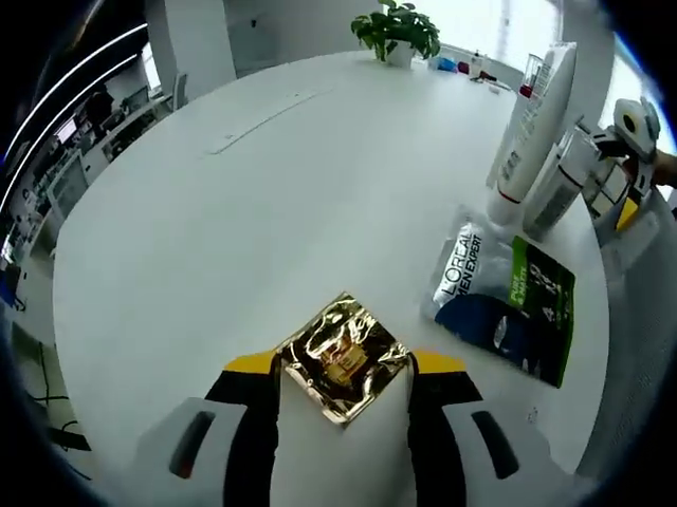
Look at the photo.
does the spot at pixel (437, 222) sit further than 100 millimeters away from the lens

Yes.

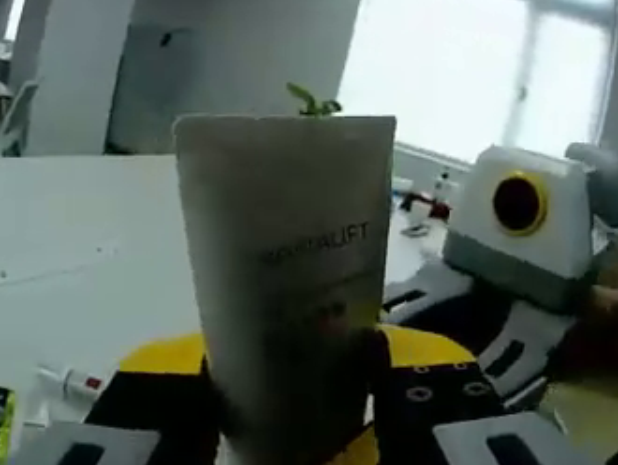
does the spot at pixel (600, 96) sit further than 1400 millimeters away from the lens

Yes.

